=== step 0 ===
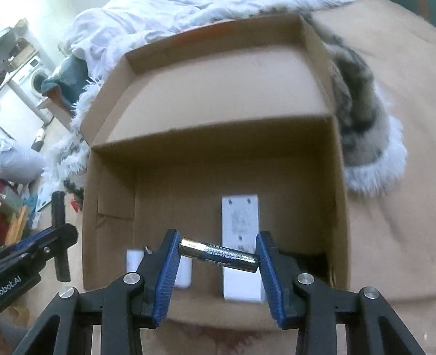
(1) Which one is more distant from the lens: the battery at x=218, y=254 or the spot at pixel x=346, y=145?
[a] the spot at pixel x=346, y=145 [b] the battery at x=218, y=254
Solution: [a] the spot at pixel x=346, y=145
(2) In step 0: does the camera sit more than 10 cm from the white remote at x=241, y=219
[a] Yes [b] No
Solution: [a] Yes
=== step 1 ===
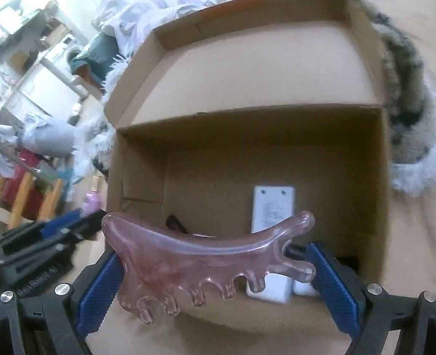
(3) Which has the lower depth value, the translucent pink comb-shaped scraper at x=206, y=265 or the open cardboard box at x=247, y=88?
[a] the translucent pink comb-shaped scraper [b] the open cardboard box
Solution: [a] the translucent pink comb-shaped scraper
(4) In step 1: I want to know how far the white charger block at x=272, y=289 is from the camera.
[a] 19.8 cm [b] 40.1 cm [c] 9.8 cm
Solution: [a] 19.8 cm
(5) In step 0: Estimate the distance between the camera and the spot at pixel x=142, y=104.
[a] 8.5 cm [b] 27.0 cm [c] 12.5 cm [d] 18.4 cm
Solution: [b] 27.0 cm
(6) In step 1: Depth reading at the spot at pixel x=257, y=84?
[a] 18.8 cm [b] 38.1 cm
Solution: [a] 18.8 cm
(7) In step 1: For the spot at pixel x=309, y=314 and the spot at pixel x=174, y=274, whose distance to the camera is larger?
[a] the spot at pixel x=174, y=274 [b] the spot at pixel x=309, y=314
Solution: [b] the spot at pixel x=309, y=314
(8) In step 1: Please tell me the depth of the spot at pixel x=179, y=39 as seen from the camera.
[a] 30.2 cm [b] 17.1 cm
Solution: [a] 30.2 cm
